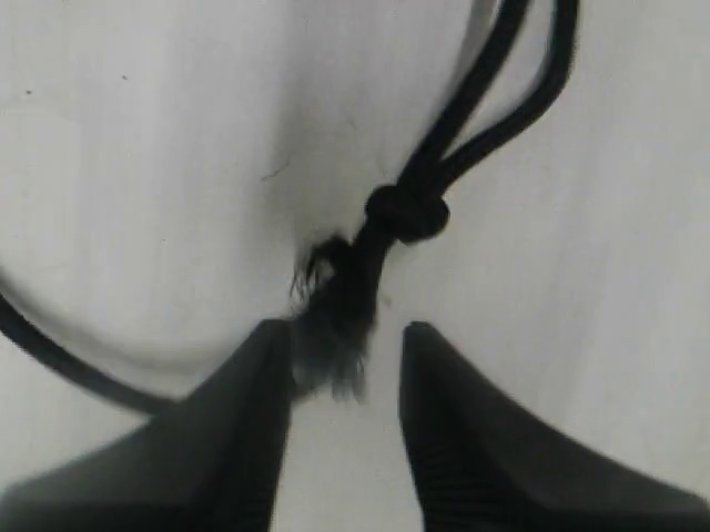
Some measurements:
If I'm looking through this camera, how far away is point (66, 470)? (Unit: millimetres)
61
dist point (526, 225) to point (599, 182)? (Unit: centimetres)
2.7
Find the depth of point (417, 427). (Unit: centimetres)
10.2
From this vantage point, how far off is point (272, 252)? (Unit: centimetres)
17.8
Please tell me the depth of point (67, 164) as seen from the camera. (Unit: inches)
6.6
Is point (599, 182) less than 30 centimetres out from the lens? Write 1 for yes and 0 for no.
1
